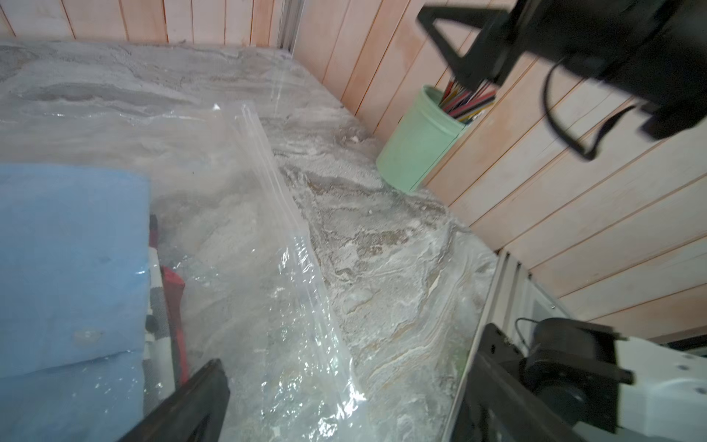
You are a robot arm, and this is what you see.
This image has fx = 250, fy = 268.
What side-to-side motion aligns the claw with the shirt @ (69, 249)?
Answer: 18.6 cm to the left.
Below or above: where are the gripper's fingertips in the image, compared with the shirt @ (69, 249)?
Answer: Below.
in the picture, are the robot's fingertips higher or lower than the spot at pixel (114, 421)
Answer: Higher.
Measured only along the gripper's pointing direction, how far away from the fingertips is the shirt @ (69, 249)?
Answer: 7.8 cm.
